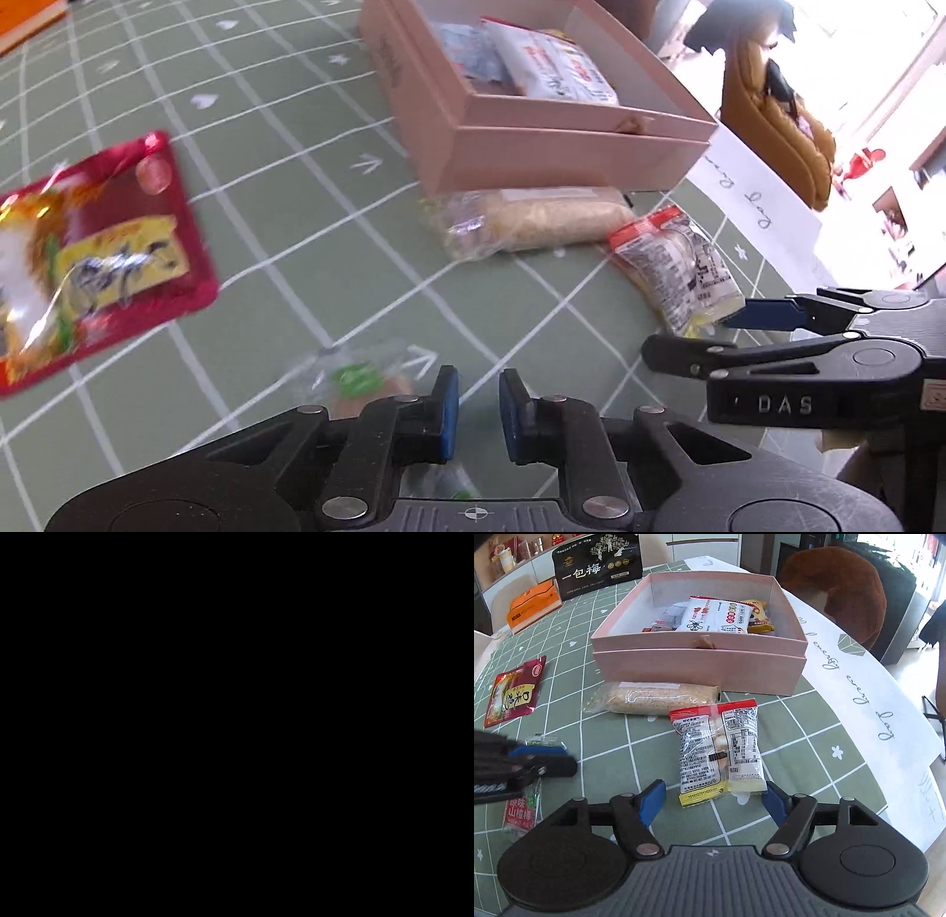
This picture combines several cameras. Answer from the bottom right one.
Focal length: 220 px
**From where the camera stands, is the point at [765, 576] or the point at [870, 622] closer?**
The point at [765, 576]

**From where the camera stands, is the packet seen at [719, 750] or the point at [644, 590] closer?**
The packet seen at [719, 750]

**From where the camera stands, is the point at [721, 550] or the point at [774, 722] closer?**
The point at [774, 722]

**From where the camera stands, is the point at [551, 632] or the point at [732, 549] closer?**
The point at [551, 632]

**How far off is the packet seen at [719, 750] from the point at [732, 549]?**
148.4 cm

